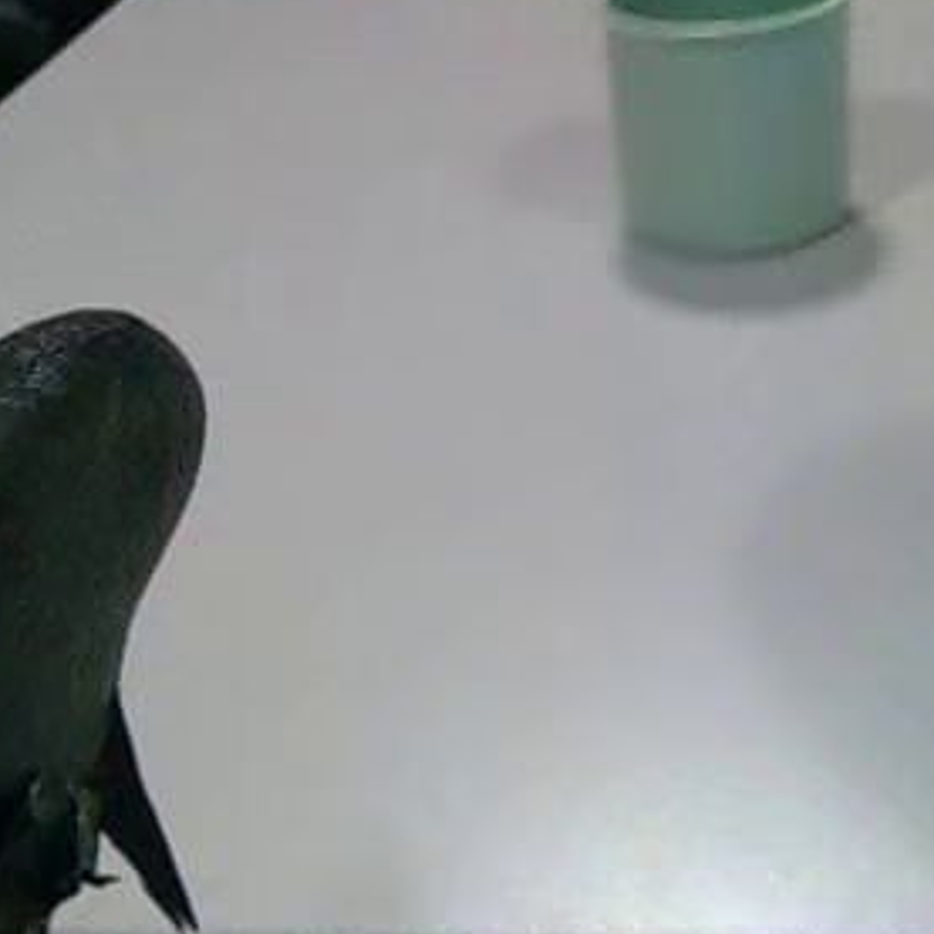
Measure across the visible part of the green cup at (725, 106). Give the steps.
True span ~ 7.0 cm
Edges: (615, 106), (844, 106)
Span in the image = 844 - 615 = 229 px
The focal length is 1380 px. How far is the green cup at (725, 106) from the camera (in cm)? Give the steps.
Depth = focal length * true span / span in the image = 1380 * 7.0 / 229 = 42.2 cm
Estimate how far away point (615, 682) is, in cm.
28.1
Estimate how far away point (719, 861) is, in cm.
23.9
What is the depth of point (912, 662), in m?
0.274
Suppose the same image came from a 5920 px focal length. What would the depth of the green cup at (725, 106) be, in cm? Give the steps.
Depth = focal length * true span / span in the image = 5920 * 7.0 / 229 = 181.0 cm
